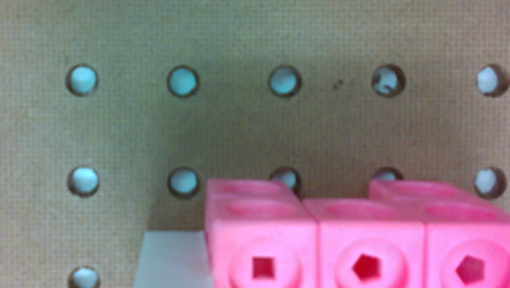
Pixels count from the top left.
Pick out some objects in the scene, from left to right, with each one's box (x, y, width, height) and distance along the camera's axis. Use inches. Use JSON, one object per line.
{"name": "white plastic piece", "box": [69, 167, 30, 30], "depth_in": 6.1}
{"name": "white plastic piece", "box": [169, 68, 29, 29], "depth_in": 6.0}
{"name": "white plastic piece", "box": [270, 68, 28, 27], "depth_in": 6.0}
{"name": "white plastic piece", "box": [478, 66, 20, 29], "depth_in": 6.0}

